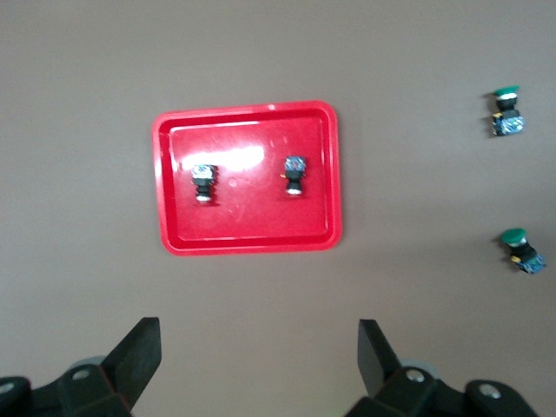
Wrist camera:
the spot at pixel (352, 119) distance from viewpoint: 60.9cm
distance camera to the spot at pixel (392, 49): 59.2cm
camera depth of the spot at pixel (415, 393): 9.6cm
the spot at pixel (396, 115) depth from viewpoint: 60.3cm
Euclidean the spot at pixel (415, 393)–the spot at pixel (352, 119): 56.6cm
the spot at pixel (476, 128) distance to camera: 59.6cm
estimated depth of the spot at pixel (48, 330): 69.3cm
